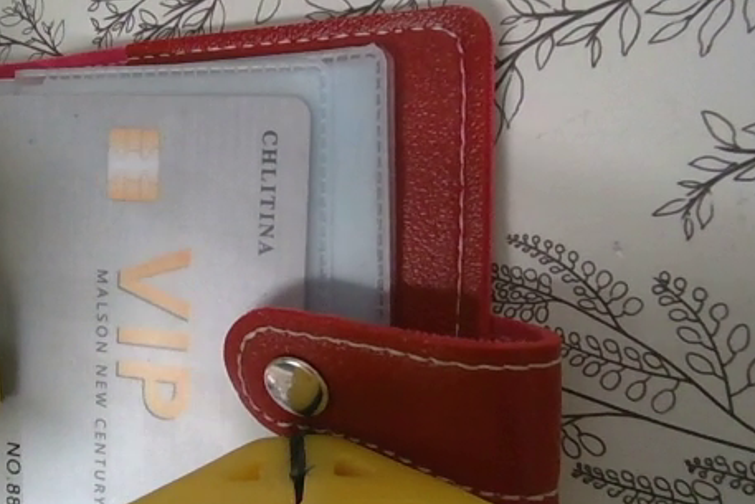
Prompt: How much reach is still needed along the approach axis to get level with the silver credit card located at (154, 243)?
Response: 1.7 cm

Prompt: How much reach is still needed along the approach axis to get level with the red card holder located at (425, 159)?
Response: 1.2 cm

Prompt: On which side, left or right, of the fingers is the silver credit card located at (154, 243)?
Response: left

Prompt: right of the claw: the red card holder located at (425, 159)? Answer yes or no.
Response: yes

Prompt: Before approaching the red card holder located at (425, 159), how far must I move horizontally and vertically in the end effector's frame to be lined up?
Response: 1.7 cm to the right, then 4.3 cm up

